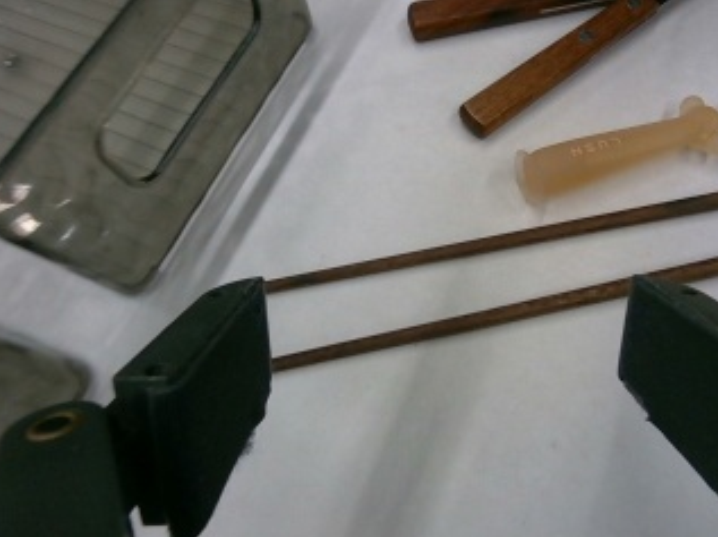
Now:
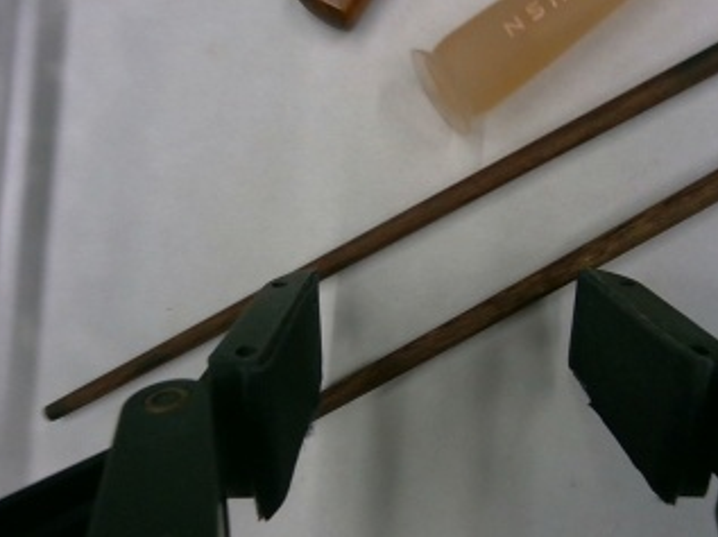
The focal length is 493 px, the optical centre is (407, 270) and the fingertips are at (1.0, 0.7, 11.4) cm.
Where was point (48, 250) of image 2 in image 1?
[264, 204]
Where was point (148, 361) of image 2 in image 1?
[298, 280]
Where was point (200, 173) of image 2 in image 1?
[371, 187]
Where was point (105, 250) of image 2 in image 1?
[297, 212]
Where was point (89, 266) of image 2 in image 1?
[284, 219]
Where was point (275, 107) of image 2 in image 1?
[426, 165]
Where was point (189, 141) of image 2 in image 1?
[370, 169]
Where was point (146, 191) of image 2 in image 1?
[335, 188]
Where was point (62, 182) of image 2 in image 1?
[288, 171]
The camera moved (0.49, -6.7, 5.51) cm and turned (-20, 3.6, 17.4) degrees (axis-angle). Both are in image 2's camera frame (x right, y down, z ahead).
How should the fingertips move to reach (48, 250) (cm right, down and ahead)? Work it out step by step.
Same point in image 1: (264, 204)
Lens distortion: small
Without the rotation = (264, 204) rotated by (20, -3.6, -17.4) degrees = (170, 71)
Shift in y = 71 - 250 = -179 px
Pixels from centre = 71 - 270 = -199 px
Depth = (focal length * move down - pixels from centre * move ahead) / shift = (493 * (-6.7) - (-199) * 5.51) / (-179) = (-3303.1 - (-1096.49)) / (-179) = -2206.61 / (-179) = 12.3 cm
Right of the camera = (x - centre x) * depth / focal length = (48 - 407) * 12.3 / 493 = -9.0 cm
Down from the camera = (y - centre y) * depth / focal length = (250 - 270) * 12.3 / 493 = -0.5 cm
Offset = (right, down, depth) - fingertips = (-9.0, -0.5, 12.3) - (1.0, 0.7, 11.4) = (-10.0, -1.2, 0.9) cm
Is that point where the fingertips would close? no
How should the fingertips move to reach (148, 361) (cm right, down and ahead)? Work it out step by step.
Same point in image 1: (298, 280)
Lens distortion: small
Without the rotation = (298, 280) rotated by (20, -3.6, -17.4) degrees = (241, 144)
Shift in y = 144 - 361 = -217 px
Pixels from centre = 144 - 270 = -126 px
Depth = (focal length * move down - pixels from centre * move ahead) / shift = (493 * (-6.7) - (-126) * 5.51) / (-217) = (-3303.1 - (-694.26)) / (-217) = -2608.84 / (-217) = 12.0 cm
Right of the camera = (x - centre x) * depth / focal length = (148 - 407) * 12.0 / 493 = -6.3 cm
Down from the camera = (y - centre y) * depth / focal length = (361 - 270) * 12.0 / 493 = 2.2 cm
Offset = (right, down, depth) - fingertips = (-6.3, 2.2, 12.0) - (1.0, 0.7, 11.4) = (-7.3, 1.5, 0.6) cm
Is that point where the fingertips would close? no
